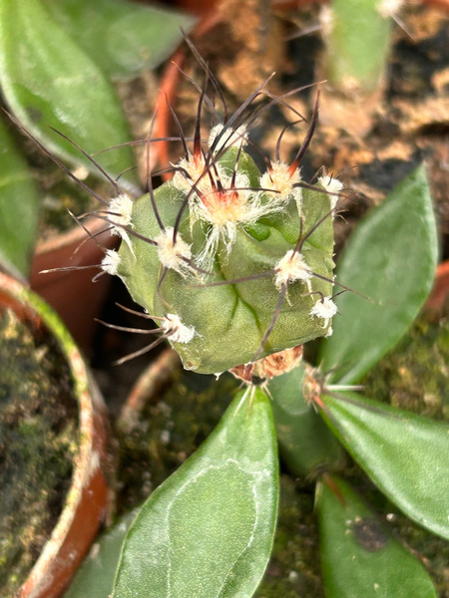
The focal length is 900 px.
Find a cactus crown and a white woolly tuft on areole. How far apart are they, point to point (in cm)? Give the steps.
Cactus crown: pixel (230, 247), depth ≈ 10.8 cm
White woolly tuft on areole: pixel (121, 215), depth ≈ 11.3 cm
Gap in the image plane ≈ 1.4 cm
Depth gap = 11.3 − 10.8 = 0.5 cm
Total distance = √(gap in the image plane² + depth gap²) = √(1.4² + 0.5²) = 1.5 cm
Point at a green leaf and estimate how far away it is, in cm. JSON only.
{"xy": [382, 278], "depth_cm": 14.5}
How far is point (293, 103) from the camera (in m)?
0.170
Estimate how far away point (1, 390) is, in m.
0.147
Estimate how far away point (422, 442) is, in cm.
12.9
